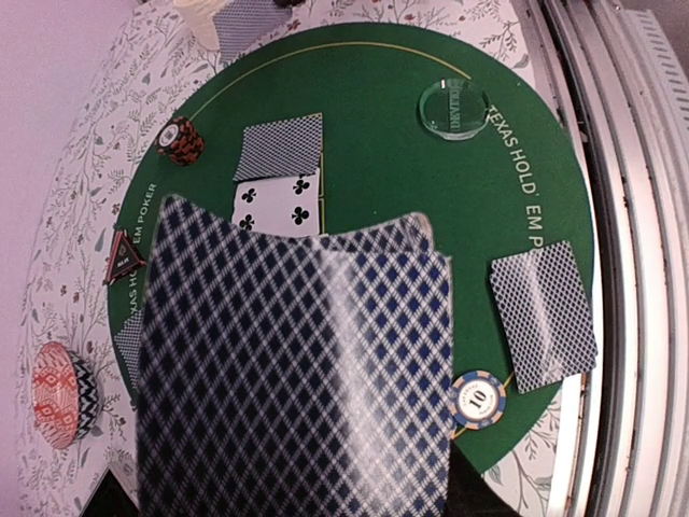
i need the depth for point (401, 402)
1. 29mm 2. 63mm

2.

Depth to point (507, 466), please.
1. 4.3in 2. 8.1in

2.

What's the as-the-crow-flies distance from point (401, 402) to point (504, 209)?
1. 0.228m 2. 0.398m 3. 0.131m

1.

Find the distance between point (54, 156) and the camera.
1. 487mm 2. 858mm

1.

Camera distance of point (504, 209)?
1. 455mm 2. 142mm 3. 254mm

3.

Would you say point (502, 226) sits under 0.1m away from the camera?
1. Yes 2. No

2.

